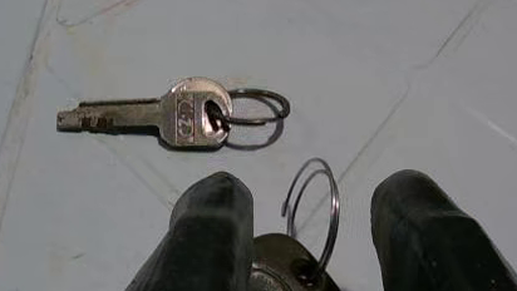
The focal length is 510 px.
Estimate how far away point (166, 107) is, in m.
0.150
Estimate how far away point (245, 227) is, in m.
0.084
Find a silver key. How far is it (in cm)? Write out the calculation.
Location: (182, 118)
Edge pixels: (58, 112), (231, 112)
Apparent size = 231 − 58 = 173 px
Actual size ≈ 5.1 cm
Depth = focal length × actual size / apparent size = 510 × 5.1 / 173 = 15.0 cm
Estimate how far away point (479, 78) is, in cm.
20.2
